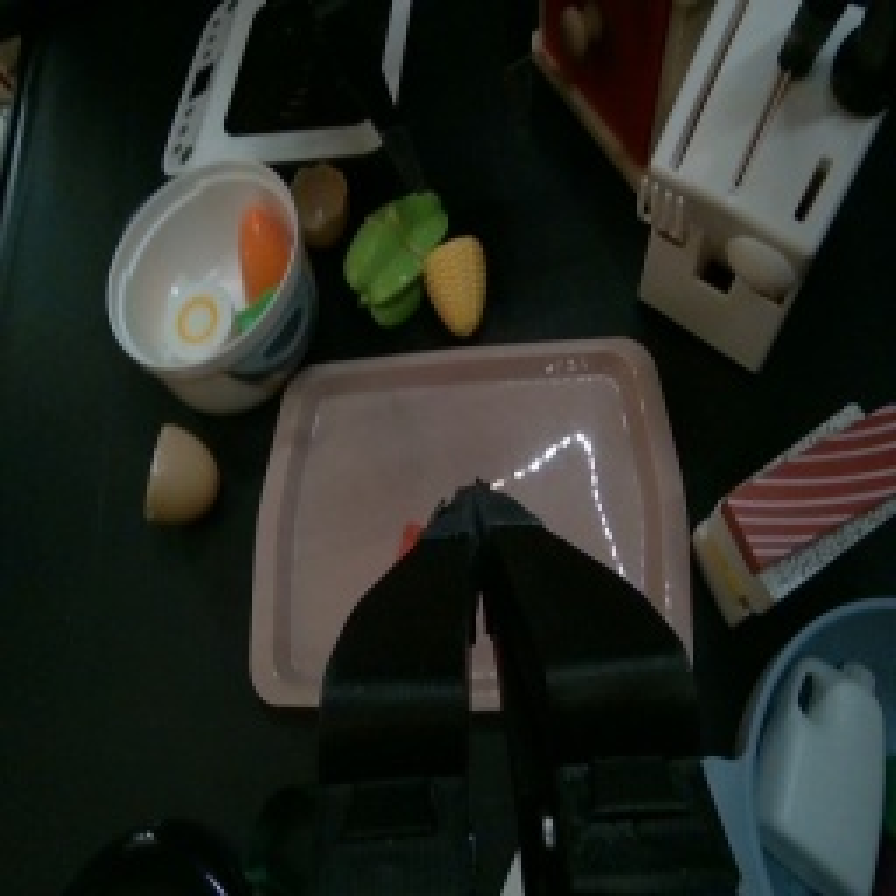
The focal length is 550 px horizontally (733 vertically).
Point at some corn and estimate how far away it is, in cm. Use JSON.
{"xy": [456, 285], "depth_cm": 31.2}
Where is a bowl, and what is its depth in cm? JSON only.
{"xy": [218, 271], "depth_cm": 35.4}
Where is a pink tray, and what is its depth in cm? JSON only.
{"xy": [355, 474], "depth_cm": 30.6}
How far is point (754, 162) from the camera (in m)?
0.213
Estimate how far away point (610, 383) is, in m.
0.305
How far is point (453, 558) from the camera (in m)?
0.104
